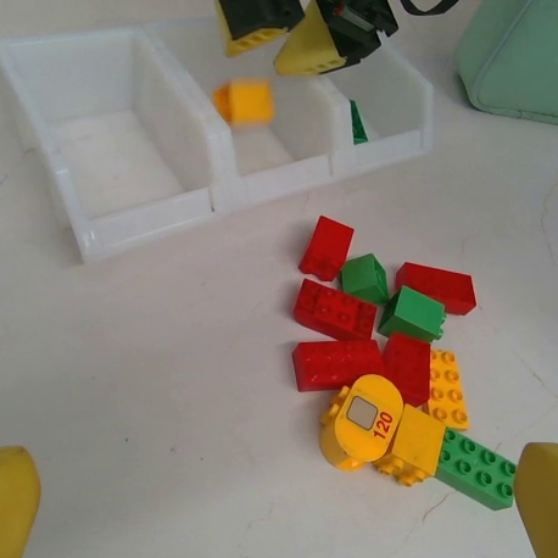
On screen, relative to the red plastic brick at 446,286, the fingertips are lower.
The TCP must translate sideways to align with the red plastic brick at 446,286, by 14.9 cm right.
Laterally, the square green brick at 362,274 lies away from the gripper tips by 7.4 cm right.
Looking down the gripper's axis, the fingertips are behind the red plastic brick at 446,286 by 30.2 cm.
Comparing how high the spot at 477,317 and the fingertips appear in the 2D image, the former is higher.
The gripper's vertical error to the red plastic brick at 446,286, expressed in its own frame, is 10.1 cm down.
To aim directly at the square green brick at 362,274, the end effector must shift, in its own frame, down.
